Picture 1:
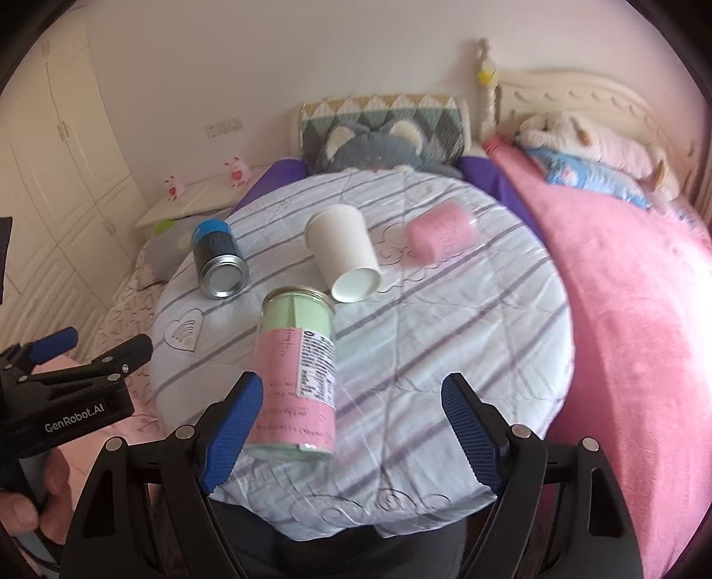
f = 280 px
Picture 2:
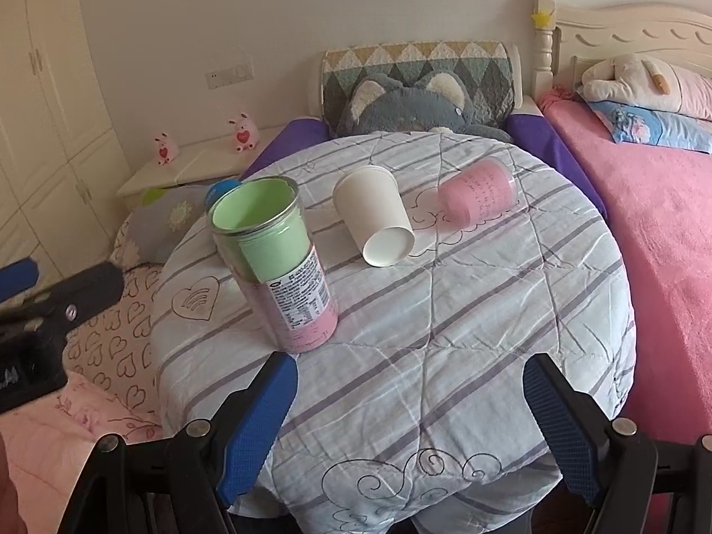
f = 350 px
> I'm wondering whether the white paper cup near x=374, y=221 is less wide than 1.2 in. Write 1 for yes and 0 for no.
0
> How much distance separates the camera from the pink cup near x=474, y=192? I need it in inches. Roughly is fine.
14
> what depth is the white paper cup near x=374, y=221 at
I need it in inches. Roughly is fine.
13
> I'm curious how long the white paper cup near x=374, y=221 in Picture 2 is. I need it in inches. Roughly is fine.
4
